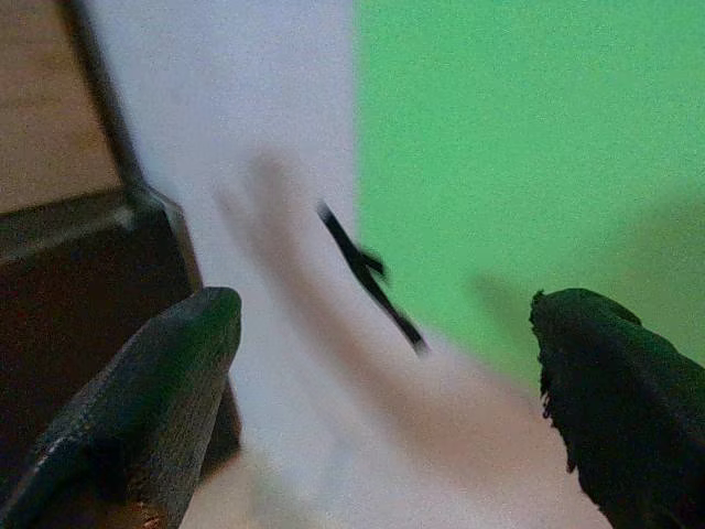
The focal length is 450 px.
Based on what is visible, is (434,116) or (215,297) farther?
(434,116)

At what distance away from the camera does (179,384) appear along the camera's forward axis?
0.067m

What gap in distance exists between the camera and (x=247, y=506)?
79.9 centimetres

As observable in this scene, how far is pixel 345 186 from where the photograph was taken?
30.2 centimetres

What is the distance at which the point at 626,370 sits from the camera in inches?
2.76

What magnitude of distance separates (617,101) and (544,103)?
0.090 ft

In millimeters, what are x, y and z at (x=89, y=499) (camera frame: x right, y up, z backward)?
(-32, -30, -55)

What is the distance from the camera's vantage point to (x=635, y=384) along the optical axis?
6.8 centimetres

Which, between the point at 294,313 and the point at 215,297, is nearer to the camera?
the point at 215,297

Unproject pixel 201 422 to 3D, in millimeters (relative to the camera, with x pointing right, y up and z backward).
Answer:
(-26, -28, -77)

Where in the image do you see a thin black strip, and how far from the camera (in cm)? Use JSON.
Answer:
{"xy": [368, 276], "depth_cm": 32.6}

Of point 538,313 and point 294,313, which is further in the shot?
point 294,313

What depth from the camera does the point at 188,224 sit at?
1.872ft

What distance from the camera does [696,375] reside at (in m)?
0.066

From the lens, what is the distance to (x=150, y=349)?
71 mm

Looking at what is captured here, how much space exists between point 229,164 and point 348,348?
0.206 m

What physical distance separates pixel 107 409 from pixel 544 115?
0.184 metres

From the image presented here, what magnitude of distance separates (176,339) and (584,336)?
7.2 centimetres
